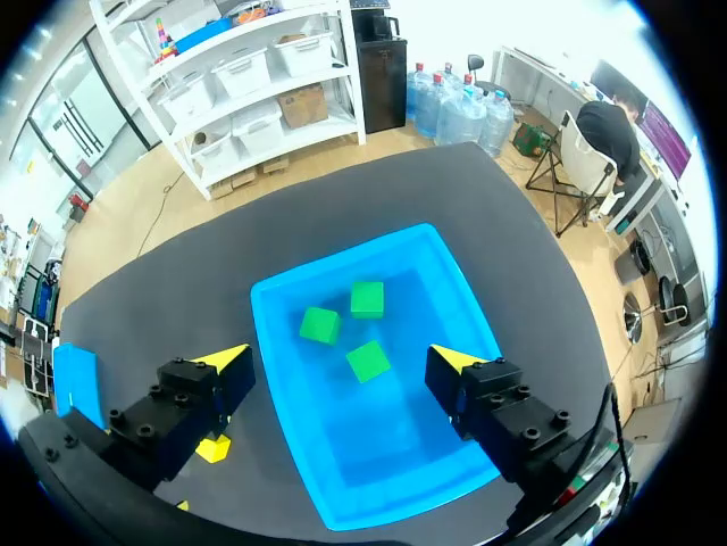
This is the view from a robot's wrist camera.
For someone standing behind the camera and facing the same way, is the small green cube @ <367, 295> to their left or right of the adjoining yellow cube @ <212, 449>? Right.
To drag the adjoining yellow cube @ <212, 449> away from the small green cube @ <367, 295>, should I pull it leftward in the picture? Yes.
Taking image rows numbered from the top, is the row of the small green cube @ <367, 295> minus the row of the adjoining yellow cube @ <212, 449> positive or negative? Negative.
